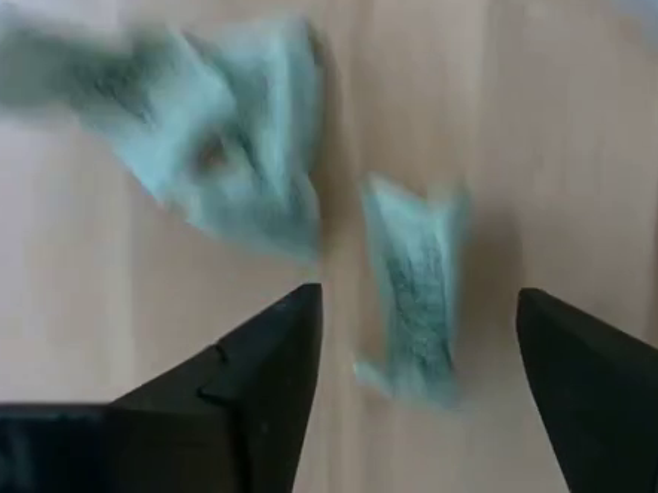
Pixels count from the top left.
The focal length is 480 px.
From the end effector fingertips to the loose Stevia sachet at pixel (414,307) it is 1.1 cm.
